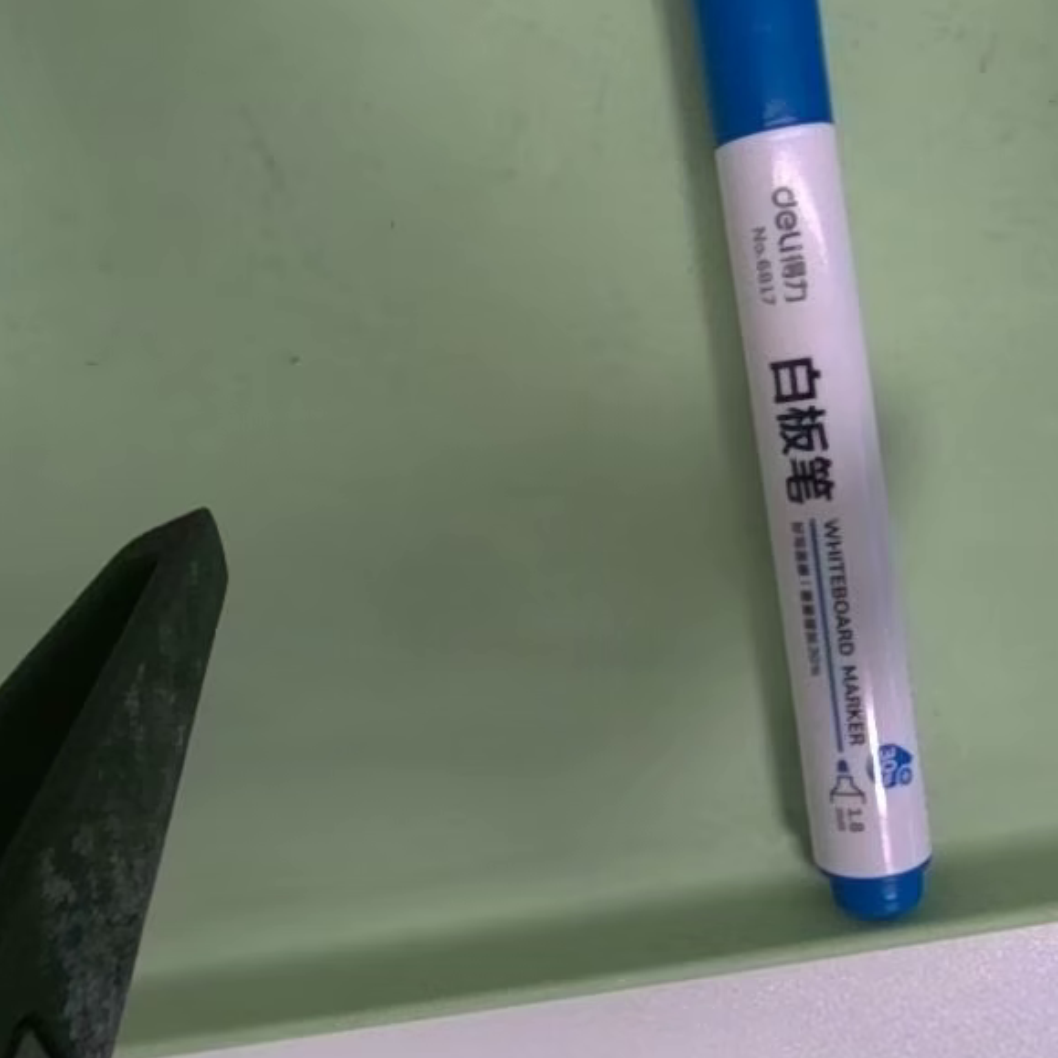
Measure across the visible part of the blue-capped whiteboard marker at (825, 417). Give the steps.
Actual span ≈ 1.6 cm
Edge pixels: (754, 428), (875, 411)
Span in the image = √((875 - 754)² + (428 - 411)²) = 122 px
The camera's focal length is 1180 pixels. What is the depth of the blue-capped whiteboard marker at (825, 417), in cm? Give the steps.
Distance from the camera = focal length × actual span / span in the image = 1180 × 1.6 / 122 = 15.5 cm
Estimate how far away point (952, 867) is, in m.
0.177
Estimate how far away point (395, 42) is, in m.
0.159
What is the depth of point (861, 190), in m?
0.162
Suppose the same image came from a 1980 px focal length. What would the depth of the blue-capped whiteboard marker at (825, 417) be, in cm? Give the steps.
Distance from the camera = focal length × actual span / span in the image = 1980 × 1.6 / 122 = 26.0 cm
